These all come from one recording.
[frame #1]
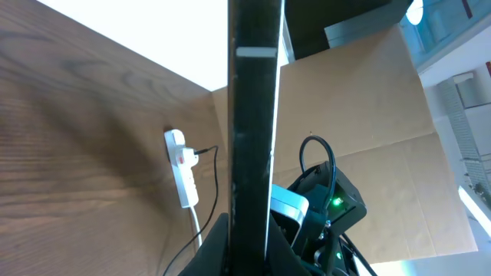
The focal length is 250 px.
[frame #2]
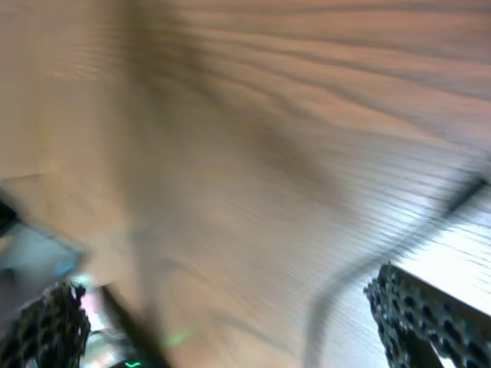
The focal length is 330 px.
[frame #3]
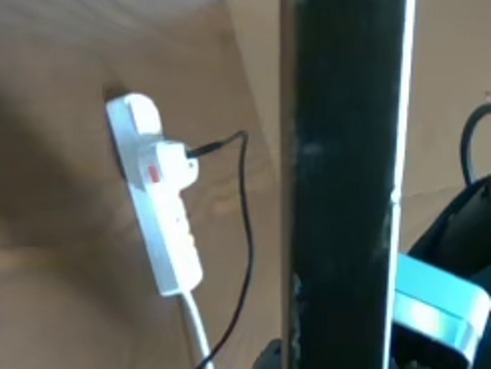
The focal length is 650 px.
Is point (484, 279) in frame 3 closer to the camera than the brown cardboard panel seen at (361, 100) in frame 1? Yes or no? Yes.
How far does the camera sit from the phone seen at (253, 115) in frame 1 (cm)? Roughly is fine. 6 cm.
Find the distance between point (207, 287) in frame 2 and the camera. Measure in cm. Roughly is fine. 34 cm.
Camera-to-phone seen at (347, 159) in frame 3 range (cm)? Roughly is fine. 6 cm.
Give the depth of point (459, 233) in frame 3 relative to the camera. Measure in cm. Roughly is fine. 27 cm.
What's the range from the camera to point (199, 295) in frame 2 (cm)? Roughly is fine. 35 cm.
